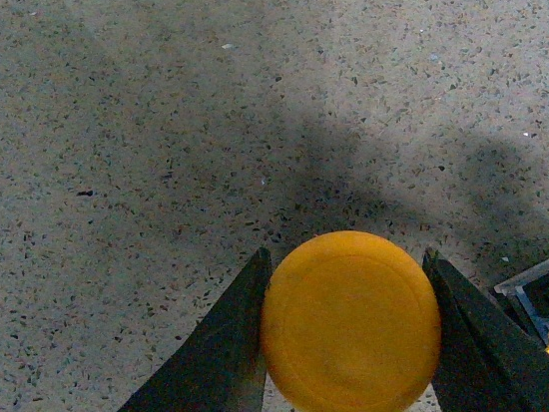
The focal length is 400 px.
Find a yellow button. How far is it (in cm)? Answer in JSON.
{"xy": [350, 326], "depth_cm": 8.0}
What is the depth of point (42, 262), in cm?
16.4
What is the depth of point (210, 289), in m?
0.16
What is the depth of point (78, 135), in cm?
18.2
